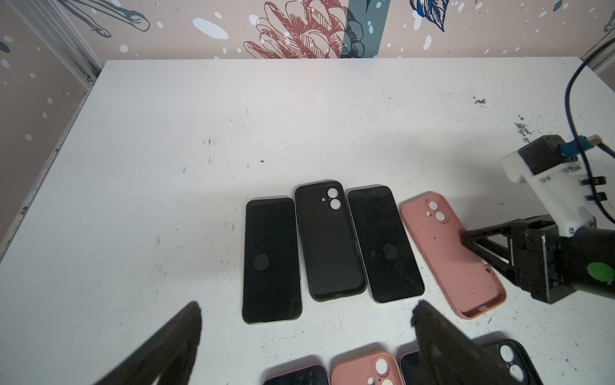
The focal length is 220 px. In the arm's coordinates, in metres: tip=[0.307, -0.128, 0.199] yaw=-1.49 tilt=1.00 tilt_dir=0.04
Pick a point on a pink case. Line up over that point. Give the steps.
Pink case: pixel (353, 372)
Spot straight below the gripper: (294, 320)
Gap right in the picture: about 0.064 m
Gap up in the picture: about -0.046 m
Picture right, in the arm's axes = (cos(yaw), sin(yaw)) = (cos(-1.49), sin(-1.49)) = (0.081, -0.997)
Picture up, in the arm's axes = (-sin(yaw), cos(yaw)) = (0.997, 0.081)
Move = gap right * picture right + gap up * picture up = 0.064 * (0.081, -0.997) + (-0.046) * (0.997, 0.081) = (-0.041, -0.068) m
Goal = tip + move = (0.307, -0.128) + (-0.041, -0.068) = (0.266, -0.196) m
Distance to move = sqrt((-0.041)^2 + (-0.068)^2) = 0.079 m
Lined up to begin with (within 0.02 m)? 0.079 >= 0.02, so no
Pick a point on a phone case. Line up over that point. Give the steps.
Phone case: pixel (471, 285)
Spot straight below the gripper: (294, 320)
Gap right in the picture: about 0.231 m
Gap up in the picture: about 0.036 m
Picture right, in the arm's axes = (cos(yaw), sin(yaw)) = (cos(-1.49), sin(-1.49)) = (0.081, -0.997)
Picture up, in the arm's axes = (-sin(yaw), cos(yaw)) = (0.997, 0.081)
Move = gap right * picture right + gap up * picture up = 0.231 * (0.081, -0.997) + 0.036 * (0.997, 0.081) = (0.055, -0.227) m
Goal = tip + move = (0.307, -0.128) + (0.055, -0.227) = (0.362, -0.355) m
Distance to move = sqrt(0.055^2 + (-0.227)^2) = 0.234 m
Lined up to begin with (within 0.02 m)? 0.234 >= 0.02, so no
